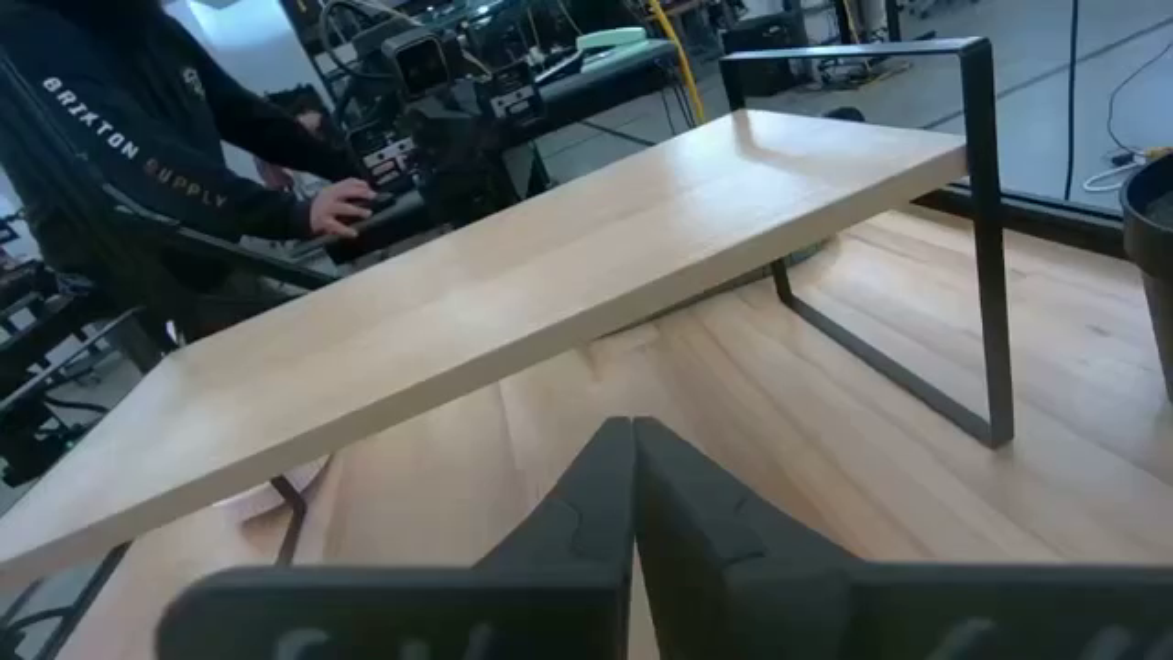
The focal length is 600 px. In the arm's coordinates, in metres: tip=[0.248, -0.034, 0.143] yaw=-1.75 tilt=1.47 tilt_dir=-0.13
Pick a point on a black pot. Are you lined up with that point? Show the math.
Black pot: at (1150, 184)
Spot straight below the gripper: below the picture
Error right in the picture ≈ 0.216 m
Error up in the picture ≈ 0.161 m
Picture right, in the arm's axes = (cos(yaw), sin(yaw)) = (cos(-1.75), sin(-1.75)) = (-0.178, -0.984)
Picture up, in the arm's axes = (-sin(yaw), cos(yaw)) = (0.984, -0.178)
Move = error right × picture right + error up × picture up = 0.216 × (-0.178, -0.984) + 0.161 × (0.984, -0.178) = (0.120, -0.241) m
New position = tip + move = (0.248, -0.034) + (0.120, -0.241) = (0.368, -0.275) m
Length of the move = √(0.120² + (-0.241)²) = 0.269 m
Lined up (within 0.02 m)? 0.269 ≥ 0.02, so no
